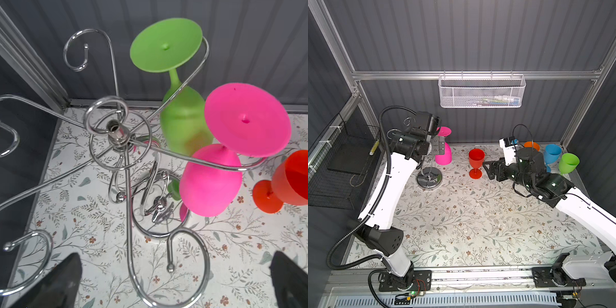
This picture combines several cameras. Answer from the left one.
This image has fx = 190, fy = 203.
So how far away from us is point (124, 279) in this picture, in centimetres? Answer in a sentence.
In this image, the depth of point (124, 279) is roughly 42 cm.
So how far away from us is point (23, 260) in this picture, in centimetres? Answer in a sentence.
In this image, the depth of point (23, 260) is roughly 46 cm.
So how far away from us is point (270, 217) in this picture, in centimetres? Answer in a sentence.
In this image, the depth of point (270, 217) is roughly 42 cm.
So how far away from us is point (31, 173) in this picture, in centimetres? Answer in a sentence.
In this image, the depth of point (31, 173) is roughly 55 cm.
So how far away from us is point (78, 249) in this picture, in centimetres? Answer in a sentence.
In this image, the depth of point (78, 249) is roughly 46 cm.
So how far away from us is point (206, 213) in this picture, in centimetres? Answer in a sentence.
In this image, the depth of point (206, 213) is roughly 27 cm.
